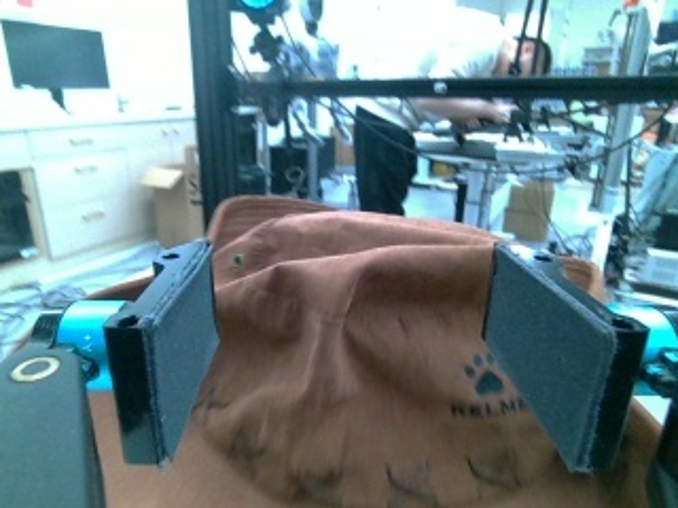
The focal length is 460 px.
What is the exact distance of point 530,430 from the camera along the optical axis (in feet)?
0.672

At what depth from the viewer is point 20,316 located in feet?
6.990

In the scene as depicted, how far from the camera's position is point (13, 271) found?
2.363m

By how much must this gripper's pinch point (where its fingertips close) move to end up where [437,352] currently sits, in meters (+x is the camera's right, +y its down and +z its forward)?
(0.042, 0.036, 0.093)

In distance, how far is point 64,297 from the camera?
2347 mm

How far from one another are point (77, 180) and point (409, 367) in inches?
115.05

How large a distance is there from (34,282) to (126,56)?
1752mm

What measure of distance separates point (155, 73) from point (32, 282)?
6.089ft

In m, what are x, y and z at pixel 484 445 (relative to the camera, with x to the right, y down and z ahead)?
(0.063, 0.084, 0.205)

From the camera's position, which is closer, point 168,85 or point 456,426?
point 456,426

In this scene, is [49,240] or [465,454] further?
[49,240]

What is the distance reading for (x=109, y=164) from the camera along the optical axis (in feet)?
9.160

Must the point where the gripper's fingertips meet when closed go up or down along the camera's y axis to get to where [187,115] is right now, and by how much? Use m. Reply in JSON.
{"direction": "up", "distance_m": 1.034}

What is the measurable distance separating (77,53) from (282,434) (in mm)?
3454

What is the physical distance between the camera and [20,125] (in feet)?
7.502

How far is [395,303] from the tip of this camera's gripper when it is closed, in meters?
0.100

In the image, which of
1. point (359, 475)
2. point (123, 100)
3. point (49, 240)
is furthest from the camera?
point (123, 100)

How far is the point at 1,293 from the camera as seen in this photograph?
91.03 inches

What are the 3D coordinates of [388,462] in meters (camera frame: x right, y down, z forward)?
(0.021, 0.091, 0.201)

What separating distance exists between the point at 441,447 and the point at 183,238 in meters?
3.035

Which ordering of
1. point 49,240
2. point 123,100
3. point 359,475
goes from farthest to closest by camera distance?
point 123,100
point 49,240
point 359,475

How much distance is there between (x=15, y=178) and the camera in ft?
7.669

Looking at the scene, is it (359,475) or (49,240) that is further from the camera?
(49,240)

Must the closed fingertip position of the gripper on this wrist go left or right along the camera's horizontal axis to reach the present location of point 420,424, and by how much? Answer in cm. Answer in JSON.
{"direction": "right", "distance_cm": 3.4}

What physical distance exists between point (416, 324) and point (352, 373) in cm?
3.6

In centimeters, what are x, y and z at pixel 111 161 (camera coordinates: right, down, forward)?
(-143.7, -58.1, 280.1)

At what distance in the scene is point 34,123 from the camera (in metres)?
2.354
